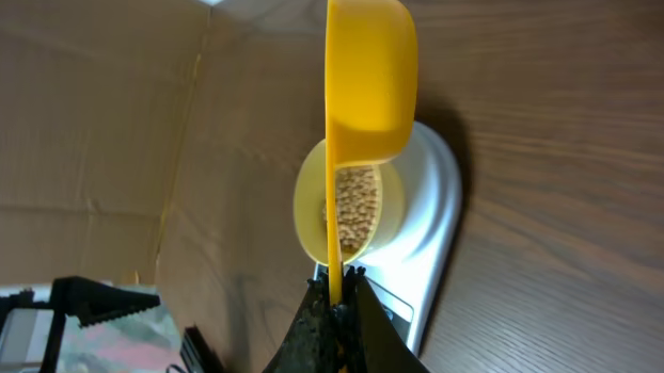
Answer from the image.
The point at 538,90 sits 27.0 cm from the camera.
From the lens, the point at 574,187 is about 24.3 cm away.
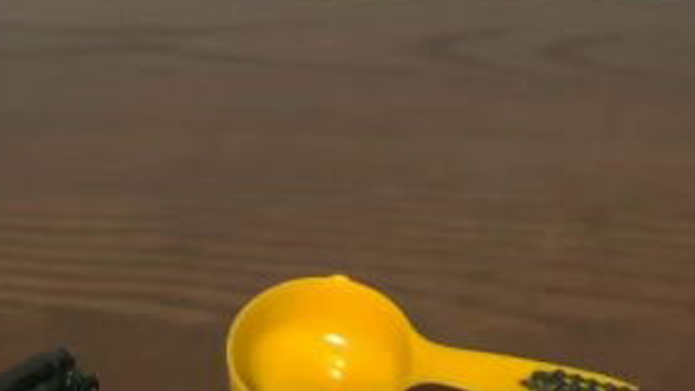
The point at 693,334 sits 30.5 cm from the camera.
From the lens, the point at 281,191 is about 40.4 cm away.
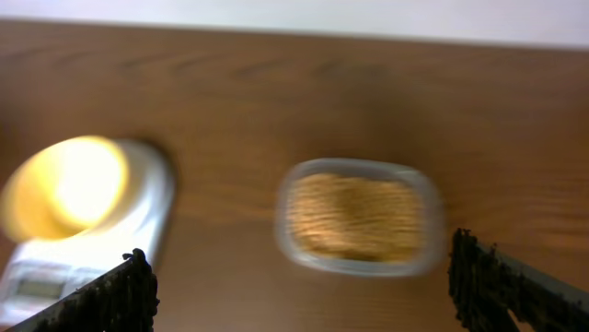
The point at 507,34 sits 49.6 cm from the camera.
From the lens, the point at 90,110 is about 46.2 cm away.
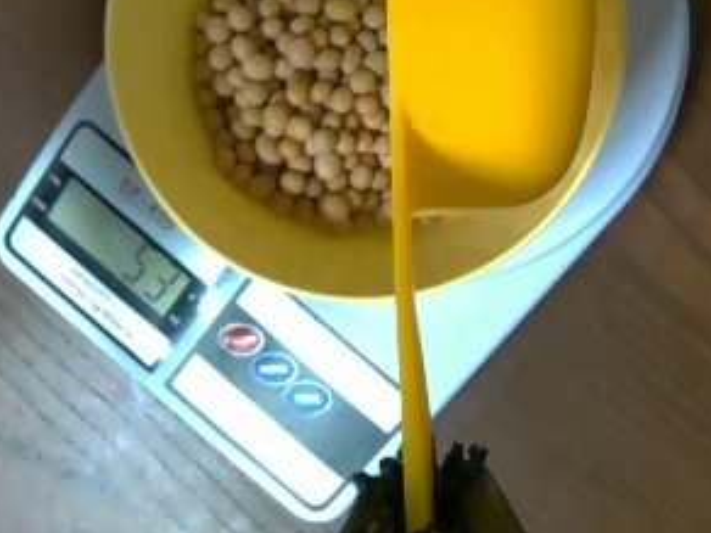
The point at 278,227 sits 20.8 cm from the camera.
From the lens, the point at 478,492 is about 7.9 cm away.
